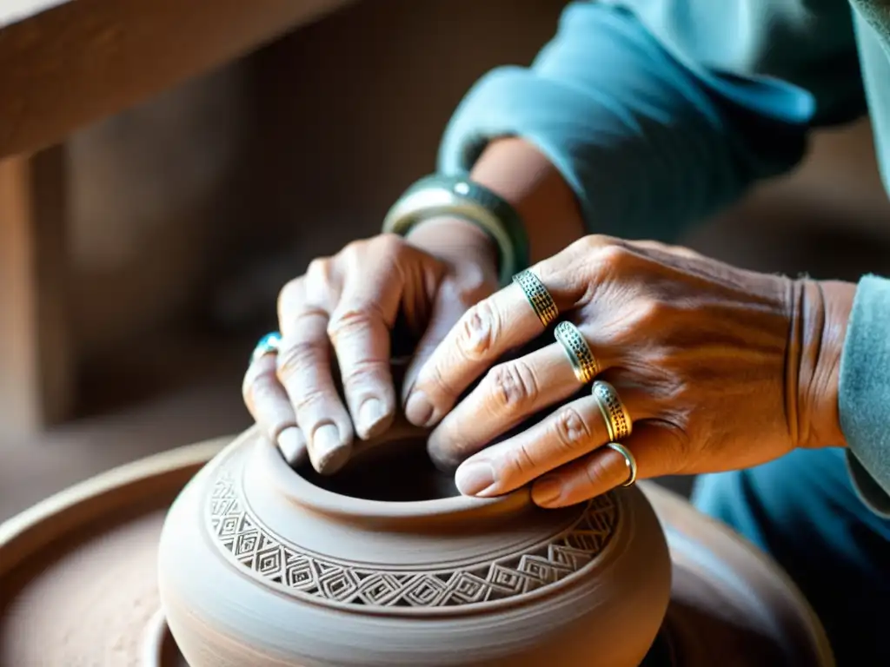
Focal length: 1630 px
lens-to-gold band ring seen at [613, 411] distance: 57.1 centimetres.
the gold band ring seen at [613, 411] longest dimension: 2.2 centimetres.
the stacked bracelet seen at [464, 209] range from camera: 70.1 centimetres.
